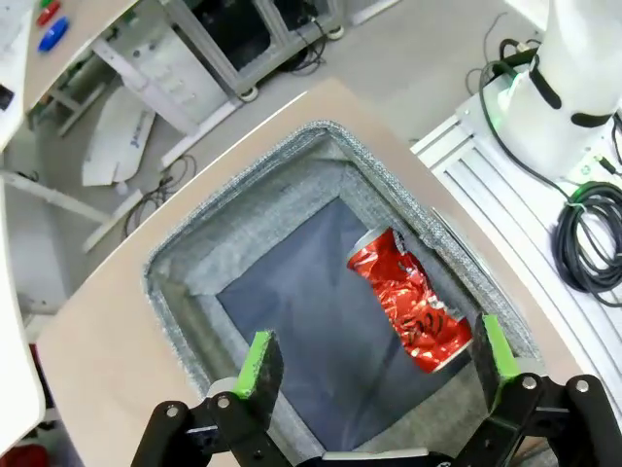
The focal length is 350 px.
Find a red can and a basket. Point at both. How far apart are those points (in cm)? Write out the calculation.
Red can: pixel (407, 303), depth ≈ 26.9 cm
Basket: pixel (243, 220), depth ≈ 33.7 cm
Difference across the image ≈ 15.8 cm
Depth difference = 33.7 − 26.9 = 6.8 cm
Distance = √(difference across the image² + depth difference²) = √(15.8² + 6.8²) = 17.2 cm
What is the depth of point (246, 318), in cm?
33.8
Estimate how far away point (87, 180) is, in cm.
157.4
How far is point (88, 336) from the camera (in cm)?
39.5
